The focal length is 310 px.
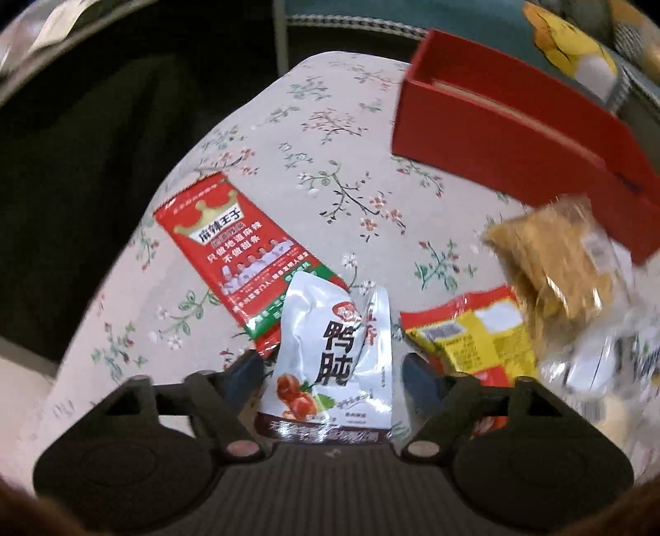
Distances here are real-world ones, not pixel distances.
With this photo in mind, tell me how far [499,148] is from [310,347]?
185mm

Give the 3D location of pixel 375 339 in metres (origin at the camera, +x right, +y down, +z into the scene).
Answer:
(0.021, 0.027, 0.153)

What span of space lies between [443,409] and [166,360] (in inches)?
5.85

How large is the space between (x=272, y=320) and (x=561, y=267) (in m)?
0.166

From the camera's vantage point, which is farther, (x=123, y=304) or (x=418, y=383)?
(x=123, y=304)

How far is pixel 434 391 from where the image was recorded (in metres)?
0.104

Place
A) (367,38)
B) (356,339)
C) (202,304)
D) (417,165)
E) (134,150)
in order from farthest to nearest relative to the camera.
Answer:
(367,38) > (134,150) > (417,165) > (202,304) > (356,339)

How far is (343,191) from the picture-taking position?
0.682ft

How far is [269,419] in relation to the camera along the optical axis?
0.133 metres

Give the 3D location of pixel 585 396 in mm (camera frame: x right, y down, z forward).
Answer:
(165, 72, 140)

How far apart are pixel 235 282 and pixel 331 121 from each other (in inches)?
6.73

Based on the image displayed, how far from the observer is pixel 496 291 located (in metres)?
0.166

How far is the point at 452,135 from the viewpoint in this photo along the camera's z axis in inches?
7.41

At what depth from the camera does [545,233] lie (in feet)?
0.499

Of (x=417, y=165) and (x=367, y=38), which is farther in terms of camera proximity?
(x=367, y=38)

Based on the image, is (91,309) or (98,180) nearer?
(91,309)

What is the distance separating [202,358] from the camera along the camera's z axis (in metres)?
0.157

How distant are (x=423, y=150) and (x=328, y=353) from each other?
0.547 ft

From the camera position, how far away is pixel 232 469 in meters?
0.053

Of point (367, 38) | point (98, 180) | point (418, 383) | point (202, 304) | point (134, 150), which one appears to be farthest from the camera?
point (367, 38)

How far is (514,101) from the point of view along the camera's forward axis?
0.891ft

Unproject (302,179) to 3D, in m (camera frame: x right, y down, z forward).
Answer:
(-0.022, -0.077, 0.213)

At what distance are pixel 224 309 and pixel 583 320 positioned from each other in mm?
204
